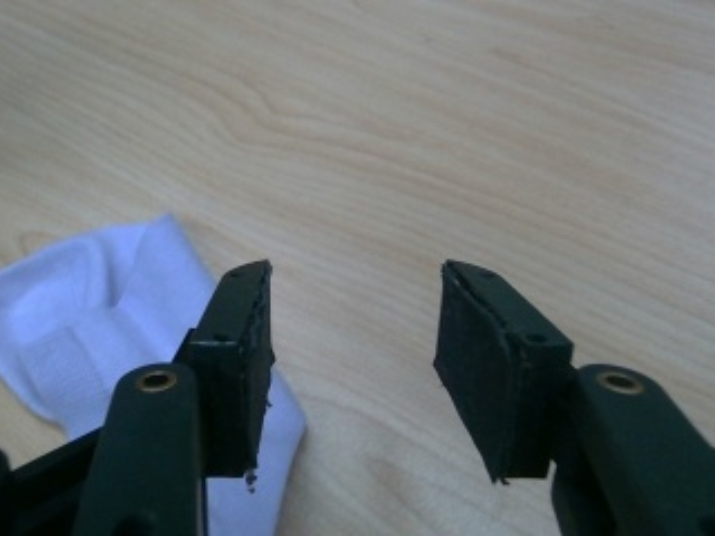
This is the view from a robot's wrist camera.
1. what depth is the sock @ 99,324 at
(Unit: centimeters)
15.7cm
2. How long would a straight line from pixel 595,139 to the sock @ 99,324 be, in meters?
0.227m
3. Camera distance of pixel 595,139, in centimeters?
23.5cm
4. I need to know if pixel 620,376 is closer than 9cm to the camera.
yes
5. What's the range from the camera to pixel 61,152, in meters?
0.216m
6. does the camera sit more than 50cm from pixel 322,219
no
